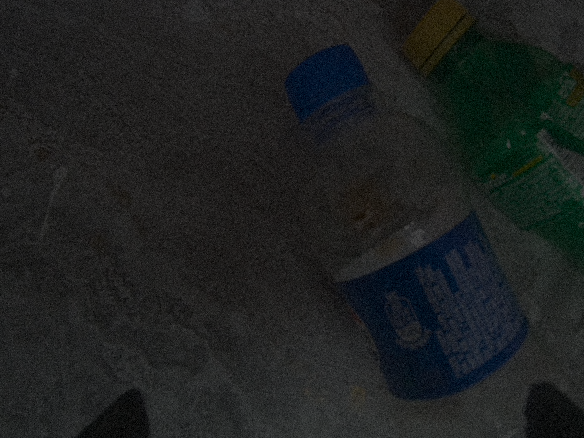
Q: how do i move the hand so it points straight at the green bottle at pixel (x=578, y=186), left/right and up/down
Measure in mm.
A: Jog 93 mm to the right and 20 mm up.
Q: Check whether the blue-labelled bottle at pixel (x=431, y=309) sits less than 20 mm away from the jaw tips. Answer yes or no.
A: no
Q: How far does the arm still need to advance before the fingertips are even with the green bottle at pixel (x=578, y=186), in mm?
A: Around 71 mm forward.
